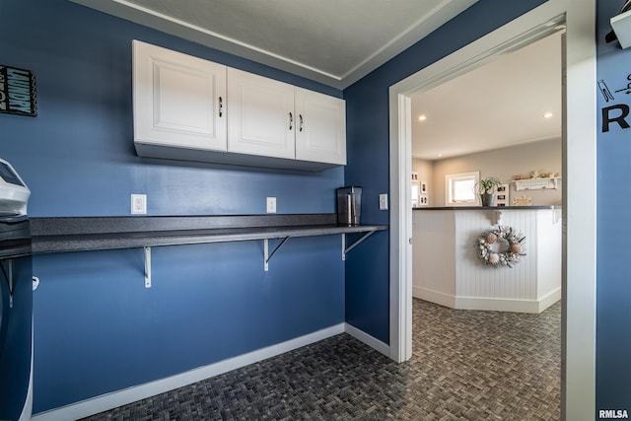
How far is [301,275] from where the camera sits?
2.14 metres

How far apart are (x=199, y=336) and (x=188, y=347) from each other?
85mm

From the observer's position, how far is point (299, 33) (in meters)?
1.64

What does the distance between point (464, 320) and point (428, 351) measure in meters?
0.84

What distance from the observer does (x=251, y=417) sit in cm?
141

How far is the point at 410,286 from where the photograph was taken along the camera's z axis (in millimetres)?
1941

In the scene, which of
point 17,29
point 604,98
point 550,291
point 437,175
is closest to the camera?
point 604,98

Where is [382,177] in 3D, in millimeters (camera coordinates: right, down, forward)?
(531, -260, 2045)

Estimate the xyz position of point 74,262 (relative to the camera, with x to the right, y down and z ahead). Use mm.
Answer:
(-1297, 281, 1379)

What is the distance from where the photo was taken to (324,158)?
1894mm

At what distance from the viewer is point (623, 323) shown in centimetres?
99

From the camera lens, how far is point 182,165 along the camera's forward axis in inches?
66.3

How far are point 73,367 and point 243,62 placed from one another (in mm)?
2148

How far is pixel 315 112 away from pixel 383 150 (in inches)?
24.0

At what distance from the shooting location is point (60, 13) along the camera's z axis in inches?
53.5

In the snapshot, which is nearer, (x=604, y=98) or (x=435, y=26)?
(x=604, y=98)

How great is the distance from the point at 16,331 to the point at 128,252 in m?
0.72

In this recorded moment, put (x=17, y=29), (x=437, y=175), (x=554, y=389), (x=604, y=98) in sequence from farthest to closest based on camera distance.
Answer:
(x=437, y=175)
(x=554, y=389)
(x=17, y=29)
(x=604, y=98)

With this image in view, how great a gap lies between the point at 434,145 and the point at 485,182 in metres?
2.47

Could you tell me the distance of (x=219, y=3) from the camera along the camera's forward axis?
4.59 feet

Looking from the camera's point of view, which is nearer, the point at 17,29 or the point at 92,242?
the point at 92,242

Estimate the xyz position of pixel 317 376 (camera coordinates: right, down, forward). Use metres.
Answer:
(0.02, 1.13, 1.75)

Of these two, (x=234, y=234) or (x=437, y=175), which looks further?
(x=437, y=175)
